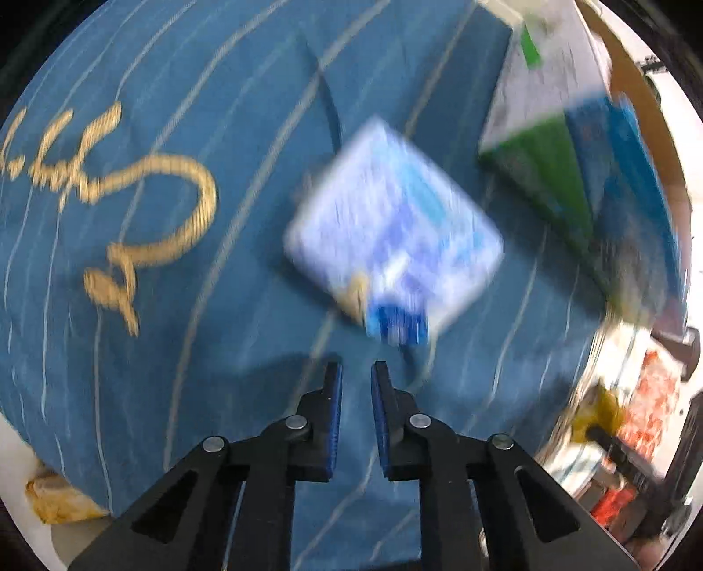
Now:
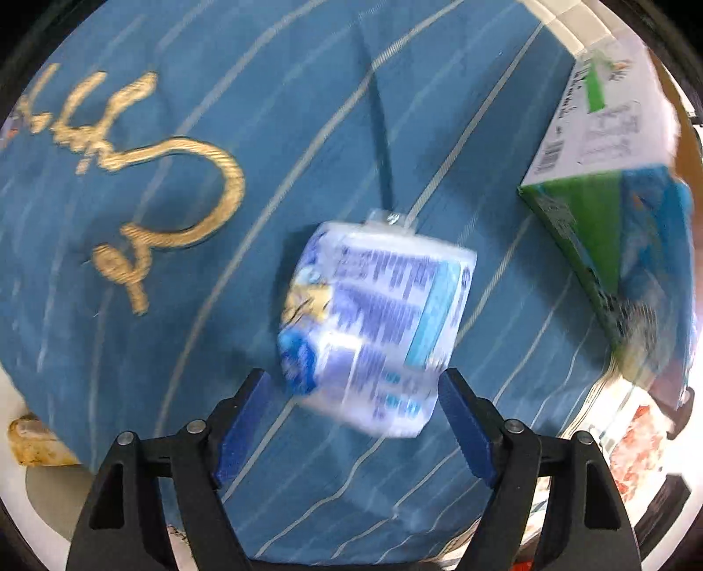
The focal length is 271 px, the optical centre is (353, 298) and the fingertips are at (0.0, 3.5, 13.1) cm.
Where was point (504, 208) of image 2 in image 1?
[468, 178]
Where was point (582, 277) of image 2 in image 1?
[558, 228]
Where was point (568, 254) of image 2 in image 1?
[538, 208]
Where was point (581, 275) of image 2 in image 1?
[556, 226]
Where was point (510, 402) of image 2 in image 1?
[514, 365]
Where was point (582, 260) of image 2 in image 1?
[552, 211]
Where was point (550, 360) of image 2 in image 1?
[544, 317]
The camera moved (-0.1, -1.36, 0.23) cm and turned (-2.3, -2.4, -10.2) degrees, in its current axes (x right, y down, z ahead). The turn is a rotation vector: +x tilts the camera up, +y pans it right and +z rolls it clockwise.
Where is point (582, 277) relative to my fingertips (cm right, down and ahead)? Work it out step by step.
Match in image 1: (558, 228)
Lens distortion: too large to triangulate
Depth by eye: about 15.1 cm
Right of the camera: about 17.6 cm
Down from the camera: about -1.7 cm
From the fingertips = (right, down, depth) - fingertips = (17.6, -1.7, 15.1) - (0.0, 3.5, 13.1) = (17.6, -5.2, 2.0) cm
Between the fingers? no
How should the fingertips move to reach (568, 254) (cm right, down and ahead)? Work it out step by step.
Match in image 1: (538, 208)
Lens distortion: too large to triangulate
Depth by eye: about 14.6 cm
Right of the camera: about 15.3 cm
Down from the camera: about -3.2 cm
From the fingertips = (right, down, depth) - fingertips = (15.3, -3.2, 14.6) - (0.0, 3.5, 13.1) = (15.3, -6.7, 1.5) cm
Between the fingers? no
